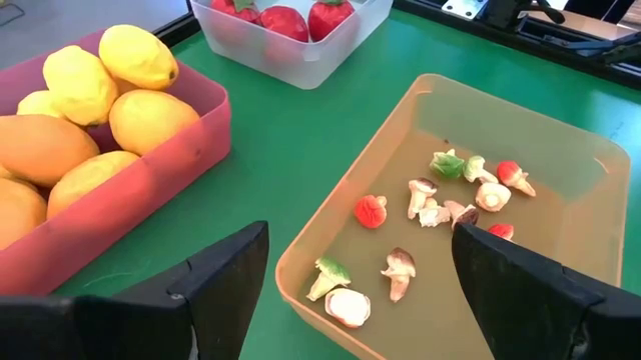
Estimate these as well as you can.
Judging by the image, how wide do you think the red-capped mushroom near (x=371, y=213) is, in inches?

roughly 1.1 inches

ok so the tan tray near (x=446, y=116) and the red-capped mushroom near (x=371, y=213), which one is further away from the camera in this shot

the tan tray

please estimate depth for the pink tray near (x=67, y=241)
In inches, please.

roughly 9.1 inches

